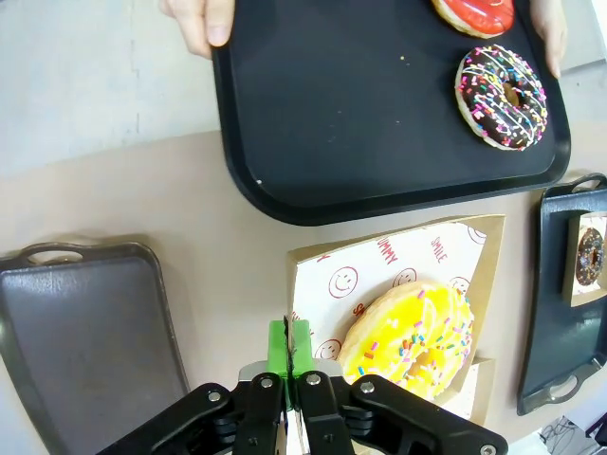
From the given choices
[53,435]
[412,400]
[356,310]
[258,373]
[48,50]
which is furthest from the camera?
[53,435]

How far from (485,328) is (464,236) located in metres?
0.334

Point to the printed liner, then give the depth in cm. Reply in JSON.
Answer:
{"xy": [380, 274], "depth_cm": 16.9}

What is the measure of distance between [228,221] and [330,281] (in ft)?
0.759

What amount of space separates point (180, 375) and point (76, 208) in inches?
9.31

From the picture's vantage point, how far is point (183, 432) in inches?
3.05

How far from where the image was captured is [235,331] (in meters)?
0.387

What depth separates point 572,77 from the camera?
1.319 ft

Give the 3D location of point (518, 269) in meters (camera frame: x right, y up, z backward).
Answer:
(0.317, -0.050, -0.422)

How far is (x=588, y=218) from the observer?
393 mm

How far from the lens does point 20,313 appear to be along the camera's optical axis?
342mm

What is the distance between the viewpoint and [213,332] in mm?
384

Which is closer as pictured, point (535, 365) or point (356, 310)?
point (356, 310)

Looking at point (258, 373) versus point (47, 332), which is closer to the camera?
point (258, 373)

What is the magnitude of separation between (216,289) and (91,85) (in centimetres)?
28.4

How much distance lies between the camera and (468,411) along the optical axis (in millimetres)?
448

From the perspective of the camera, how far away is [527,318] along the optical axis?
0.438m

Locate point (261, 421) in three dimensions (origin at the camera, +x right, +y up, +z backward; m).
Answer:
(-0.009, -0.049, -0.081)
